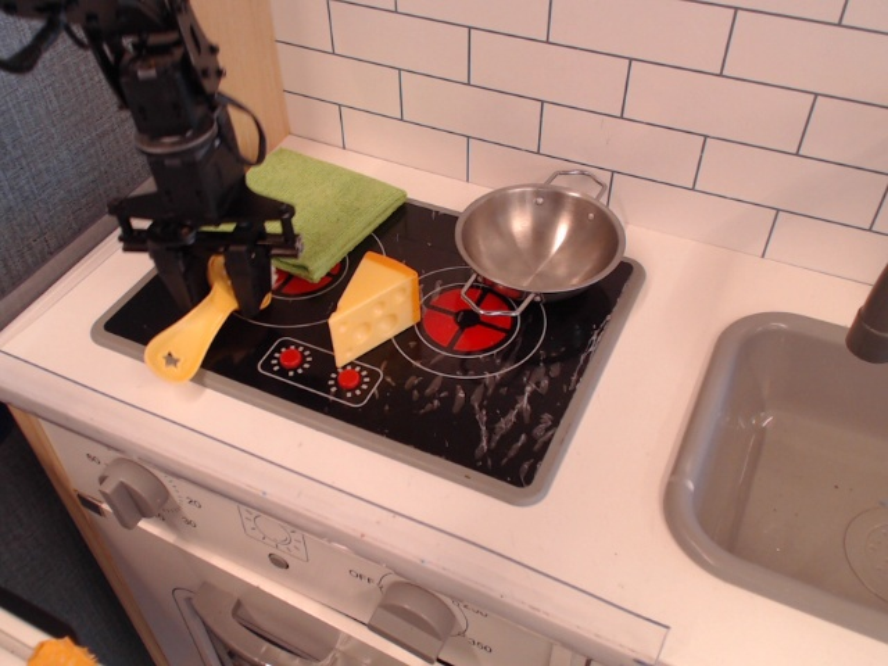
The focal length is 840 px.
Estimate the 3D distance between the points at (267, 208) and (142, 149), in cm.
6.6
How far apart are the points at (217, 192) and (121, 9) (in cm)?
11.0
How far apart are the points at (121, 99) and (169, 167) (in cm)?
3.8
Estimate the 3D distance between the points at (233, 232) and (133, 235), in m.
0.056
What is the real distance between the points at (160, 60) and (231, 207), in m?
0.080
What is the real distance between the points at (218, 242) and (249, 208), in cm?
2.9
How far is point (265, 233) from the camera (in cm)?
45.0
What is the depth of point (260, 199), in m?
0.443
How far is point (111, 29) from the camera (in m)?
0.361
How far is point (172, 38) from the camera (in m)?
0.410
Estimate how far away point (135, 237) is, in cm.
45.8
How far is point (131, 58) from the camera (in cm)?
39.5
